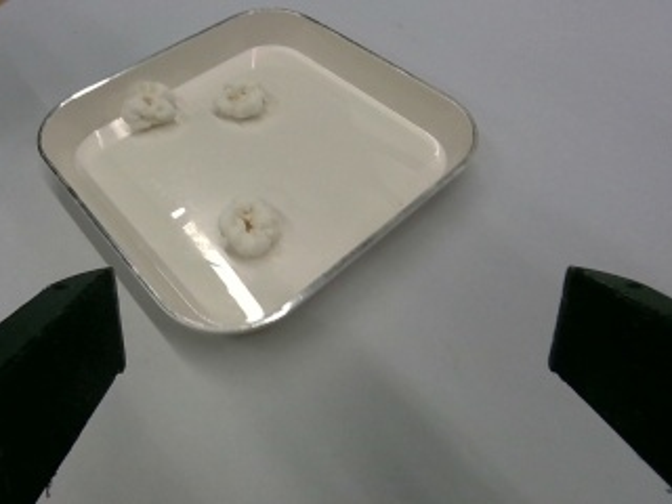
[INFO] the tray at 166,223 camera range: 0.182 metres.
[INFO] viewer distance to the point at 519,183: 0.204 metres.
[INFO] d(the point at 80,57, the tray at 166,223): 0.142 metres.
[INFO] sensor-to-point at 80,57 distance: 0.248 metres.
[INFO] far object the point at 523,477 vs the point at 639,255: The point at 639,255.
[INFO] 3D distance between the point at 639,255 and the point at 492,232: 0.055 metres.
[INFO] the point at 139,208 z-depth: 0.186 metres.
[INFO] true distance the point at 416,185 to the point at 519,183: 0.045 metres.
